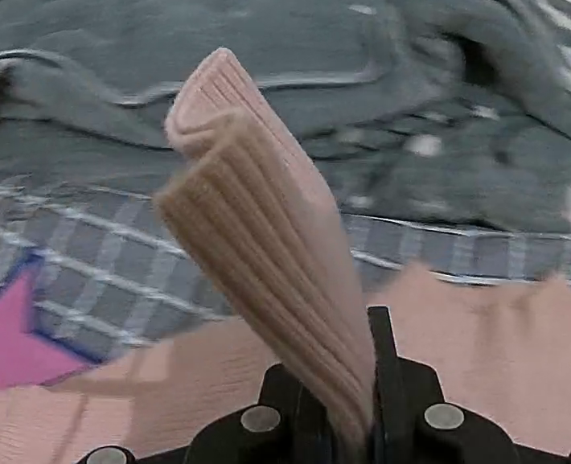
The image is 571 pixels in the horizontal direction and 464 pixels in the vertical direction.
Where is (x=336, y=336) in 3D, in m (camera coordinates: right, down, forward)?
(0.008, 0.016, 0.076)

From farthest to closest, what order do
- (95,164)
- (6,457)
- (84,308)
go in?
(95,164), (84,308), (6,457)

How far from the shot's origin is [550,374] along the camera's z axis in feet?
0.88

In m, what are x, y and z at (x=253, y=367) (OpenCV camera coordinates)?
(-0.020, 0.079, 0.284)

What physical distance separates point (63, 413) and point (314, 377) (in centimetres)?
24.3

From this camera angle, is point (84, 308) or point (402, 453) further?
point (84, 308)

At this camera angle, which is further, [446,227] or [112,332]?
[446,227]

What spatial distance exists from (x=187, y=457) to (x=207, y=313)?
257 mm

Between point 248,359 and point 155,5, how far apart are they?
0.37 m

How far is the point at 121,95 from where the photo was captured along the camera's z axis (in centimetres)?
40.2

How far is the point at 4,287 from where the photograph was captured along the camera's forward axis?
1.096 ft

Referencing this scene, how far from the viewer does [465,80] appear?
14.44 inches

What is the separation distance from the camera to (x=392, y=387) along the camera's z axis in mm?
89

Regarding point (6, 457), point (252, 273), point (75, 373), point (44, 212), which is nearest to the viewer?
point (252, 273)

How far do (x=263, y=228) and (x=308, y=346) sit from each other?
0.02m

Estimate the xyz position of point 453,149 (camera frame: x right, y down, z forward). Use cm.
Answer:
(12.6, -6.1, 35.1)

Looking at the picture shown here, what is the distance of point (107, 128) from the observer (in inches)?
15.73

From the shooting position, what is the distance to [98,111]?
15.58 inches

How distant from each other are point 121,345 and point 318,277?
10.63 inches

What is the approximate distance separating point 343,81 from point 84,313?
0.856 ft

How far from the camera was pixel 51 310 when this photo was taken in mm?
324

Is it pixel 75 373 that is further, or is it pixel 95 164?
pixel 95 164

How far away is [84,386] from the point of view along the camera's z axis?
277 mm
